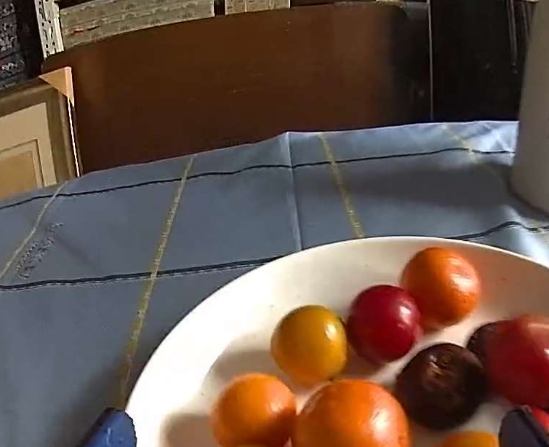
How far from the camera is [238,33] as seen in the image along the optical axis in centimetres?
99.5

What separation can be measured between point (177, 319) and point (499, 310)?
196 millimetres

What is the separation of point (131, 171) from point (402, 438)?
0.448 metres

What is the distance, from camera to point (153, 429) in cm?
16.5

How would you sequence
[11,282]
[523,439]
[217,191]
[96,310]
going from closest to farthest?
1. [523,439]
2. [96,310]
3. [11,282]
4. [217,191]

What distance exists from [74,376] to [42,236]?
0.689 ft

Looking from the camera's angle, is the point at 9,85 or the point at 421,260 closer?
the point at 421,260

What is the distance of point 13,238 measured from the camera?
403mm

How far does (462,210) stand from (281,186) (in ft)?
0.554

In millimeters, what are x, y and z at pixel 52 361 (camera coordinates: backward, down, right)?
(-248, 81, -142)

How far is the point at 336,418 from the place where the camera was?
0.452ft

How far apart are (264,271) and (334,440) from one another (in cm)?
12.2

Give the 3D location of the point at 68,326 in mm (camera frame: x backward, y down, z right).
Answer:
(-277, 65, -142)

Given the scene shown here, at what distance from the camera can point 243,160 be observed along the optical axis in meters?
0.489

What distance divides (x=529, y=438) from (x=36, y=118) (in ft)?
3.692

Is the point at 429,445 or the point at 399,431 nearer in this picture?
the point at 399,431

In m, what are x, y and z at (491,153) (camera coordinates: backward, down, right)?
(-0.458, -0.085, 0.241)

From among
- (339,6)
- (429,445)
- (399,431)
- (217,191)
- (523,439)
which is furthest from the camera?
(339,6)

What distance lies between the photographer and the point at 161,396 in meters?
0.180

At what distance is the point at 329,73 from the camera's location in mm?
1044

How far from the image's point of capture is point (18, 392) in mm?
226

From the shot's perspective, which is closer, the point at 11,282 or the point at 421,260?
the point at 421,260

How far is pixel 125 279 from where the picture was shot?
31.8cm
